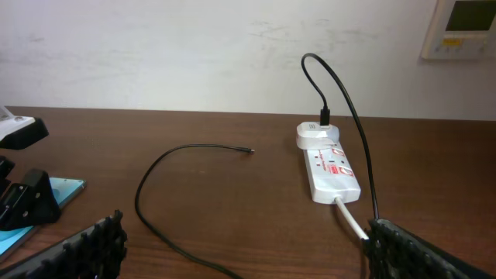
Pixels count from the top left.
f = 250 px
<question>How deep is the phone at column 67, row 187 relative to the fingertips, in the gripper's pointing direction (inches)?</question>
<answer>9.0 inches</answer>
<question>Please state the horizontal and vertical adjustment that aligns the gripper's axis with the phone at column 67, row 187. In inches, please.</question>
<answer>left by 10.4 inches; down by 5.7 inches</answer>
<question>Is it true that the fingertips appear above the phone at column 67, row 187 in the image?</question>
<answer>no</answer>
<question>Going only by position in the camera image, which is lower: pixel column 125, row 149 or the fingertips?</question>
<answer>the fingertips</answer>
